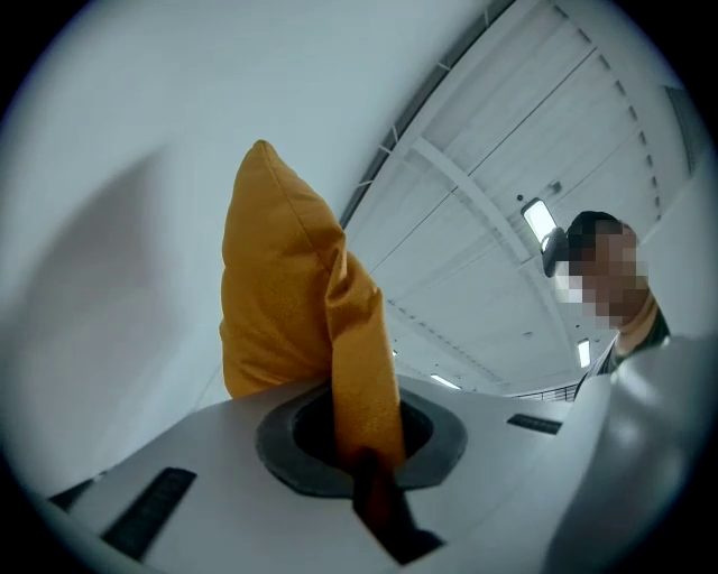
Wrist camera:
Locate the orange cloth with one point. Not visible? Then just say missing.
Answer: column 360, row 369
What's the depth to the spot at pixel column 356, row 212? A rough figure will do. Spell it out.
Answer: One hundred fifty-four centimetres.
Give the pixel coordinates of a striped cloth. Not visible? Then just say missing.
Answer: missing
